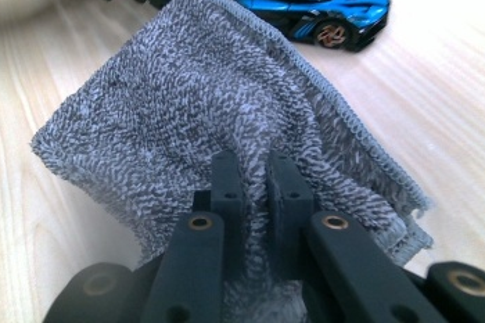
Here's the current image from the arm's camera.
To centre the bronze-spoked wheel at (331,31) in the next shot, should the wrist yaw right or left?
right
Where would you grab the bronze-spoked wheel, its left or right side, to pull it in toward the middle of the image?
left
